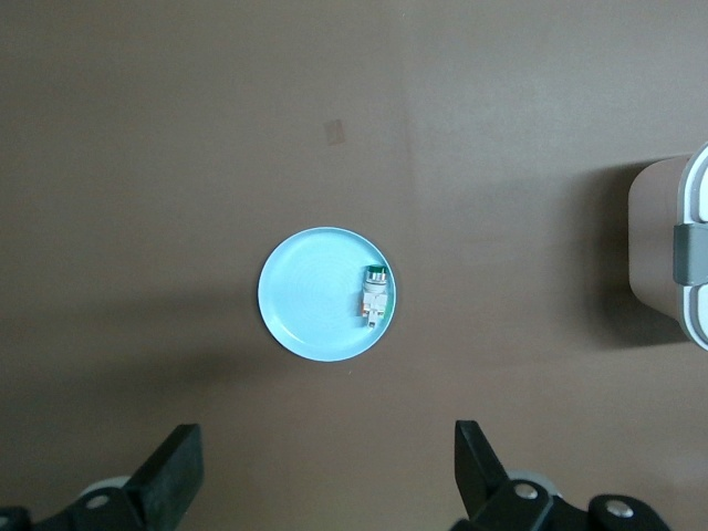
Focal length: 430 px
Input: What's the distance to point (93,73) from the camera position, in inches? Tell me briefly.
Output: Roughly 21.3 in from the viewpoint.
Input: From the camera, how far is point (653,45), in inches? Tell me briefly.
Output: Looks like 21.3 in.
Input: Work out whether point (93,511) or point (613,214) is the more distant one. Tell me briefly.
Output: Point (613,214), it's more distant.
Input: What's the distance to point (293,86) from the camera position, in inches? Tell me briefly.
Output: 21.5 in.
Input: Point (292,23) is how far from the camera, in inches? Tell me briefly.
Output: Around 21.0 in.
